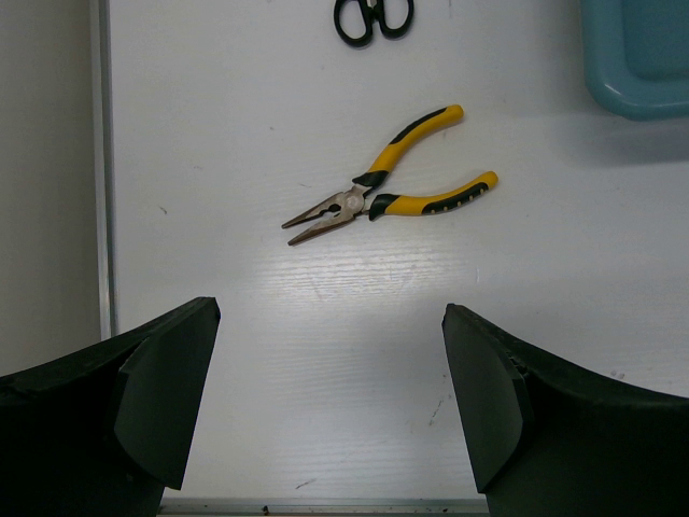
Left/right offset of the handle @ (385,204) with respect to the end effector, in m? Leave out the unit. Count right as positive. 0.04
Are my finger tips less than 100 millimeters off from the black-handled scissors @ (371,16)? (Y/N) N
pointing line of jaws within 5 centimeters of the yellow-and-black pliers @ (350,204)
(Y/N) N
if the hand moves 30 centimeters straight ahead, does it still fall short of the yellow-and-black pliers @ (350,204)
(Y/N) N
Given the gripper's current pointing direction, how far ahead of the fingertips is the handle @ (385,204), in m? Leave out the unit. 0.15
